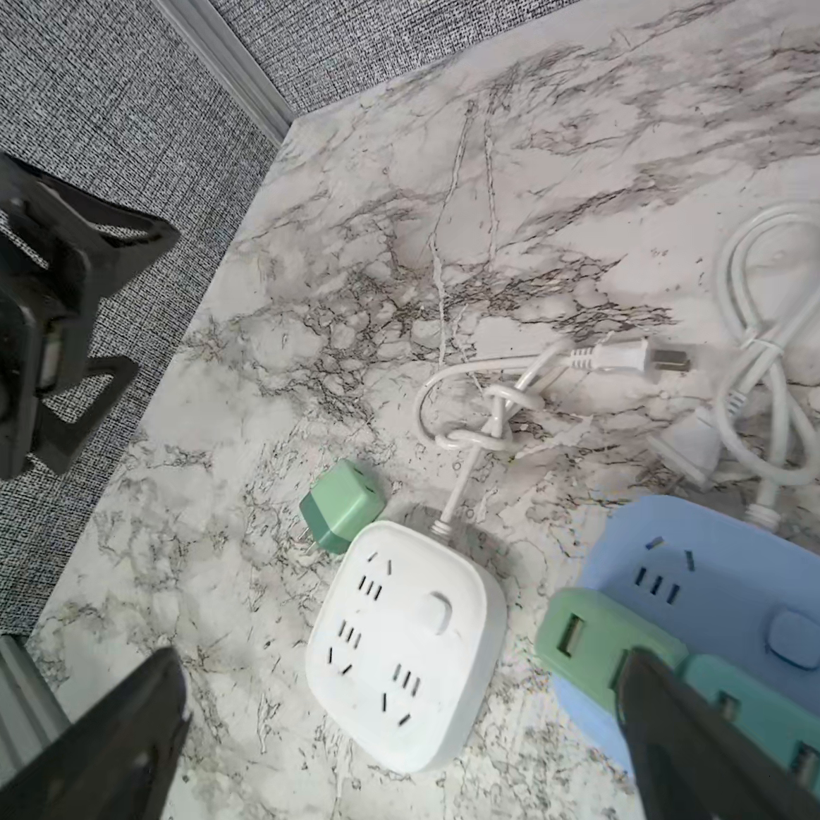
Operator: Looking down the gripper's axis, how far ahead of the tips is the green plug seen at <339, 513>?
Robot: approximately 18.9cm
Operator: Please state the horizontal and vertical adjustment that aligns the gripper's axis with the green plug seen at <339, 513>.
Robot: left by 4.8cm, down by 10.8cm
